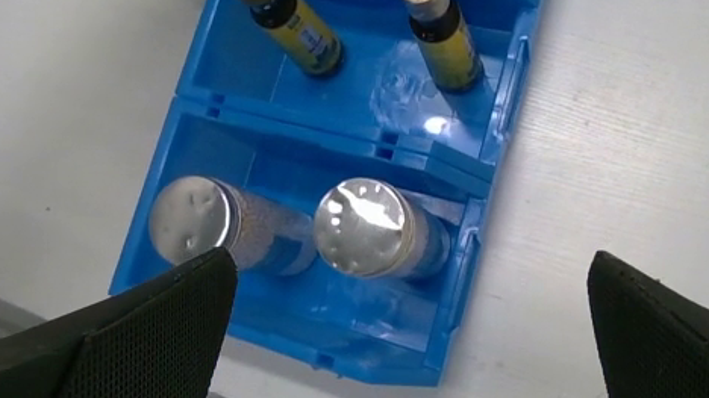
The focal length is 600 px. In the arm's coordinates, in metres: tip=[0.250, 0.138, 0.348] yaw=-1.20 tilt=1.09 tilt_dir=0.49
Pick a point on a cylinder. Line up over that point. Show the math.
Cylinder: at (371, 232)
Spot straight below the gripper: (515, 295)
Gap right in the image ~ -0.069 m
Gap up in the image ~ 0.031 m
Image right, in the arm's axes = (cos(yaw), sin(yaw)) = (cos(-1.20), sin(-1.20)) = (0.362, -0.932)
Image up, in the arm's axes = (-sin(yaw), cos(yaw)) = (0.932, 0.362)
Move = gap right * image right + gap up * image up = -0.069 * (0.362, -0.932) + 0.031 * (0.932, 0.362) = (0.004, 0.076) m
New position = tip + move = (0.250, 0.138) + (0.004, 0.076) = (0.254, 0.214) m
Distance to move = sqrt(0.004**2 + 0.076**2) = 0.076 m
Lined up before the move (within 0.02 m)? 0.076 >= 0.02, so no
